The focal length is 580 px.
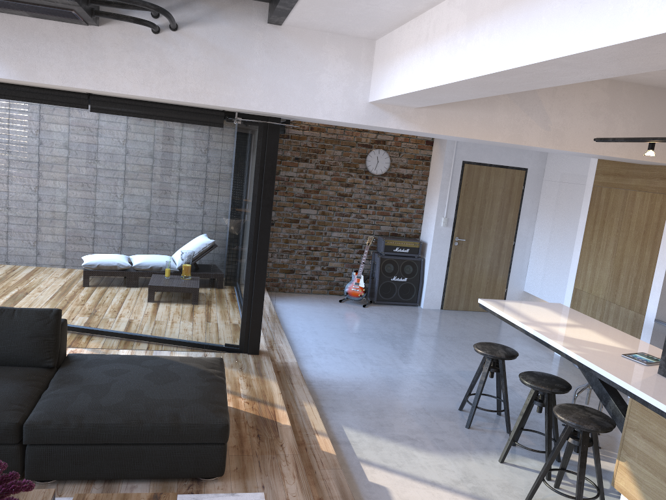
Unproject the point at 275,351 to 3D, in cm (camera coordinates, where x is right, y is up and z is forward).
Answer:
(-55, -88, 553)

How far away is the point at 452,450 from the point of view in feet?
13.7

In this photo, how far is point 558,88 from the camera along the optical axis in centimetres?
467

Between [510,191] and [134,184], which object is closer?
[134,184]

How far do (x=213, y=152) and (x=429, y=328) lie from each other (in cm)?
374

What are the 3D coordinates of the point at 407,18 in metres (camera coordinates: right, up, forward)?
(0.46, 1.47, 3.53)

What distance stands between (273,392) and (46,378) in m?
1.60

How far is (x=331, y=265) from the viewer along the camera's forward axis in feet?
27.3

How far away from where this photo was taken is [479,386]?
4.59 m

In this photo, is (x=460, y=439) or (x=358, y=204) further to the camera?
(x=358, y=204)

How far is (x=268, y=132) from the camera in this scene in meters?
4.74

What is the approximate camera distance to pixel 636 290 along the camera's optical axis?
565 centimetres

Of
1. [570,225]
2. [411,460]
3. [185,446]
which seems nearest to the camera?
[185,446]

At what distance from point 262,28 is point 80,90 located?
1.37 m

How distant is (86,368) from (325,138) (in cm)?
520

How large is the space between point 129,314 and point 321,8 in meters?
3.13

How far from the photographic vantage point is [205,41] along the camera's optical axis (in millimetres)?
4035

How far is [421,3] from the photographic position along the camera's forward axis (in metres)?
3.17

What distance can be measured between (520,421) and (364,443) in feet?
3.64

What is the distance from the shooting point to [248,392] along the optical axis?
14.1 feet

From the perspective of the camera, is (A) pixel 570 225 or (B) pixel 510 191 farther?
(B) pixel 510 191

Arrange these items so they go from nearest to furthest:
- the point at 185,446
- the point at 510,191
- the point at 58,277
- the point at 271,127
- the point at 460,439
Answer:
the point at 185,446 < the point at 460,439 < the point at 271,127 < the point at 58,277 < the point at 510,191

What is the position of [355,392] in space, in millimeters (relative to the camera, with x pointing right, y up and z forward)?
(195, -1165, 5019)
